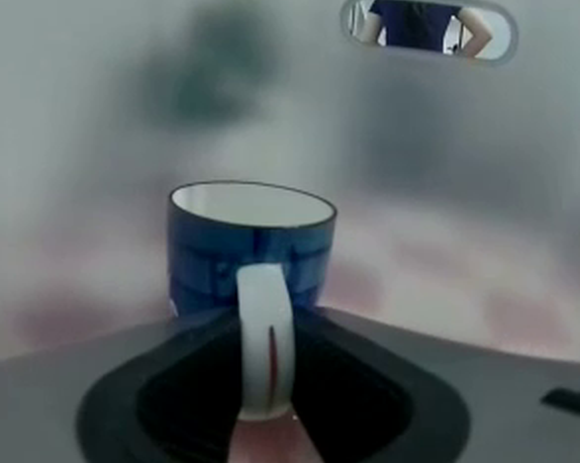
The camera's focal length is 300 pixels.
Given 190 mm, is the point at <299, 74> nearer the camera than that? Reply YES or NO.
Answer: YES.
Say whether the blue cup at <252, 234> is located less than 74 mm from the camera that shot this. Reply YES or NO.
Answer: NO.
How far is the point at <388, 133> from where the picture was taken?
Answer: About 150 mm.
In this picture, how far from the camera is the point at <462, 125>?
Answer: About 138 mm.
